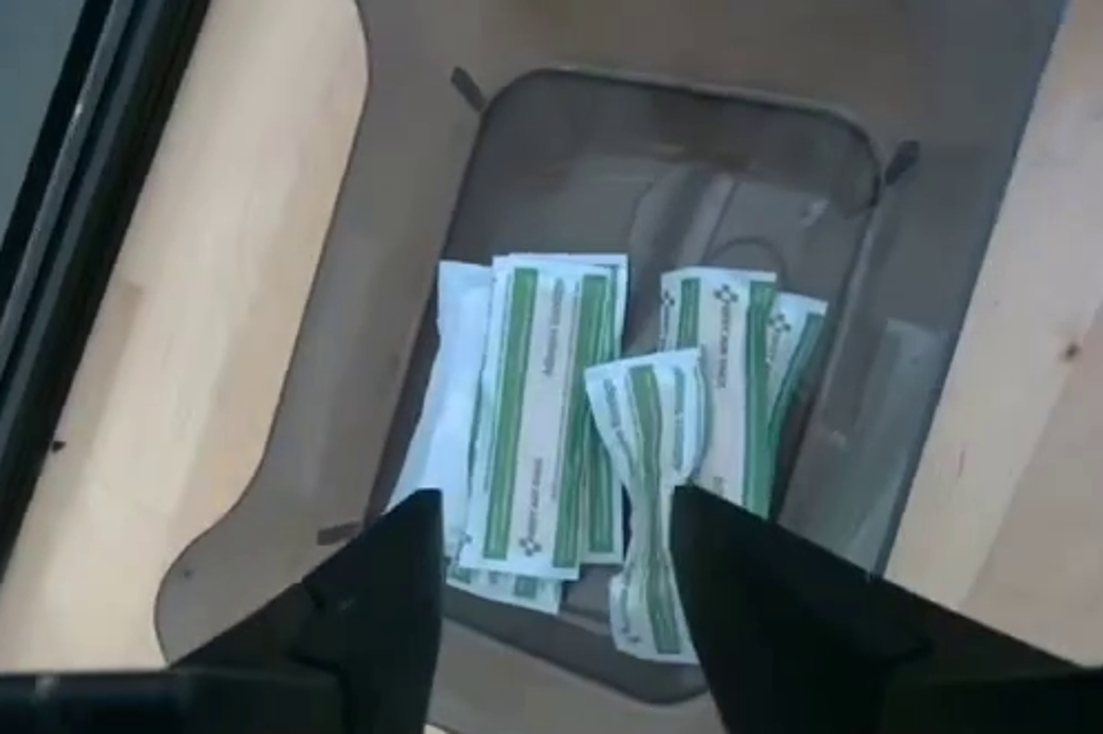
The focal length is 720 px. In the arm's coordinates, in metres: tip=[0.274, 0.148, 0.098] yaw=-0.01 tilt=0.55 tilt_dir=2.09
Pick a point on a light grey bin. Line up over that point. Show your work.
Light grey bin: pixel (717, 123)
Going straight down, the gripper lands at: (620, 492)
Gap right in the picture: about 0.029 m
Gap up in the picture: about 0.105 m
Picture right, in the arm's axes = (cos(yaw), sin(yaw)) = (cos(-0.01), sin(-0.01)) = (1.000, -0.010)
Picture up, in the arm's axes = (-sin(yaw), cos(yaw)) = (0.010, 1.000)
Move = gap right * picture right + gap up * picture up = 0.029 * (1.000, -0.010) + 0.105 * (0.010, 1.000) = (0.030, 0.105) m
Goal = tip + move = (0.274, 0.148) + (0.030, 0.105) = (0.304, 0.253) m
Length of the move = sqrt(0.030^2 + 0.105^2) = 0.109 m
Lined up already (within 0.02 m)? 0.109 >= 0.02, so no
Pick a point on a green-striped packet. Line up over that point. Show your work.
Green-striped packet: pixel (551, 302)
Going straight down, the gripper lands at: (620, 492)
Gap right in the picture: about -0.019 m
Gap up in the picture: about 0.054 m
Picture right, in the arm's axes = (cos(yaw), sin(yaw)) = (cos(-0.01), sin(-0.01)) = (1.000, -0.010)
Picture up, in the arm's axes = (-sin(yaw), cos(yaw)) = (0.010, 1.000)
Move = gap right * picture right + gap up * picture up = -0.019 * (1.000, -0.010) + 0.054 * (0.010, 1.000) = (-0.018, 0.054) m
Goal = tip + move = (0.274, 0.148) + (-0.018, 0.054) = (0.256, 0.202) m
Length of the move = sqrt((-0.018)^2 + 0.054^2) = 0.057 m
Lined up already (within 0.02 m)? 0.057 >= 0.02, so no
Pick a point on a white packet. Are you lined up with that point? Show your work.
White packet: pixel (644, 389)
Going straight down, the gripper lands at: (620, 492)
Gap right in the picture: about 0.007 m
Gap up in the picture: about 0.028 m
Picture right, in the arm's axes = (cos(yaw), sin(yaw)) = (cos(-0.01), sin(-0.01)) = (1.000, -0.010)
Picture up, in the arm's axes = (-sin(yaw), cos(yaw)) = (0.010, 1.000)
Move = gap right * picture right + gap up * picture up = 0.007 * (1.000, -0.010) + 0.028 * (0.010, 1.000) = (0.007, 0.028) m
Goal = tip + move = (0.274, 0.148) + (0.007, 0.028) = (0.281, 0.176) m
Length of the move = sqrt(0.007^2 + 0.028^2) = 0.029 m
Lined up (within 0.02 m)? 0.029 >= 0.02, so no
